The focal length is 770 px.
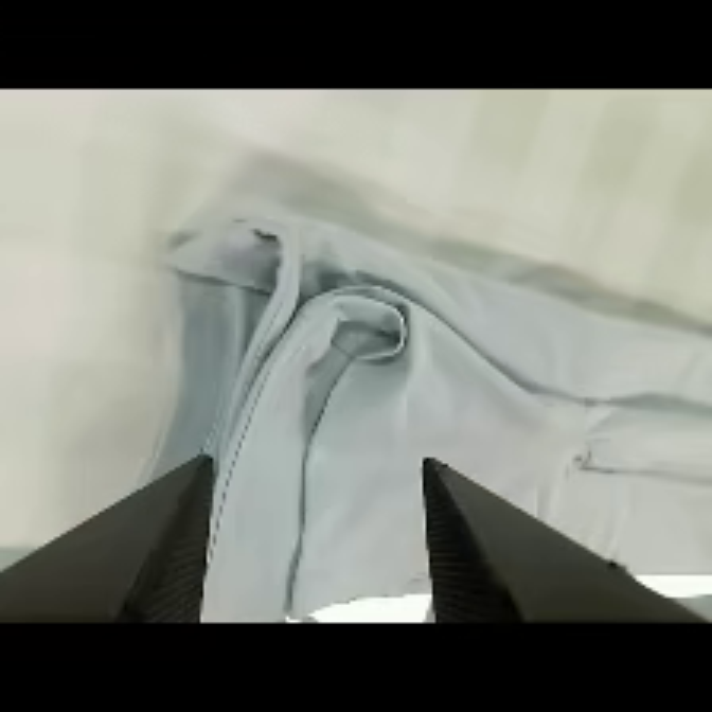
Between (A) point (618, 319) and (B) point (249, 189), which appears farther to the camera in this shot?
(A) point (618, 319)

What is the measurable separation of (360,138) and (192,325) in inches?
3.89

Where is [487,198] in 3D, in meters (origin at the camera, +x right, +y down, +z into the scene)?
(0.071, -0.077, 0.346)

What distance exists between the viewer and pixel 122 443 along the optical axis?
0.300 meters

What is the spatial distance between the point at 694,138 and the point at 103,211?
1.018 ft

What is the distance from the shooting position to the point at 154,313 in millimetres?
287

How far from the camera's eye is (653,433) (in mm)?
477

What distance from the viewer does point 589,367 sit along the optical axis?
0.420m

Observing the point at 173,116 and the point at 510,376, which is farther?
the point at 510,376

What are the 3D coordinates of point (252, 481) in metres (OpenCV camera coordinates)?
(-0.035, 0.050, 0.334)

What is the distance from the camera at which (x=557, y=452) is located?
438 millimetres

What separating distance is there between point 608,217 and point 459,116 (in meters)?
0.118

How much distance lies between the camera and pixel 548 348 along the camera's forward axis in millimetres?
397

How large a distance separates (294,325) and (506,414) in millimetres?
145

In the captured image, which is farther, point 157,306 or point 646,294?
point 646,294

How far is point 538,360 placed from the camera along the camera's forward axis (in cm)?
39.8

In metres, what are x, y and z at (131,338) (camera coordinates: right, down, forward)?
(-0.075, -0.011, 0.286)

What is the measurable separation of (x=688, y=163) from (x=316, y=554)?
28.3 cm

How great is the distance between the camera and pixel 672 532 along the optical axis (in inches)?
20.93

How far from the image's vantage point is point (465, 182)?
0.336 meters
